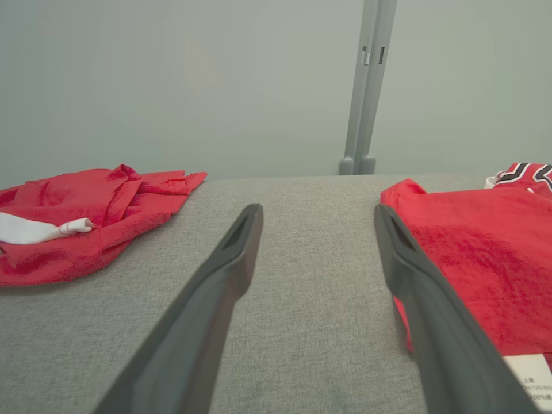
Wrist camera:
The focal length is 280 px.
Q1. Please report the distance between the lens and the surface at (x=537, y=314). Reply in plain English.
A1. The camera is 15.4 cm from the surface at (x=537, y=314).

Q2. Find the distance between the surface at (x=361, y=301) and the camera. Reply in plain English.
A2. Around 20.6 cm.

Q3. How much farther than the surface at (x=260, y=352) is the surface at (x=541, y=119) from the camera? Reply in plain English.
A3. Roughly 48.4 cm.

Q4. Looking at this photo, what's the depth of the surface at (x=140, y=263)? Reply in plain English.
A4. It's about 24.6 cm away.

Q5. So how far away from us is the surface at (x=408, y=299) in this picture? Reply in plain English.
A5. It's about 7.7 cm away.

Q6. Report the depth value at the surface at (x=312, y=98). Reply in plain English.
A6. I'd estimate 56.3 cm.

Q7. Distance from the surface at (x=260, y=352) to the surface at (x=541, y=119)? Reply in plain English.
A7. Roughly 94.6 cm in a straight line.

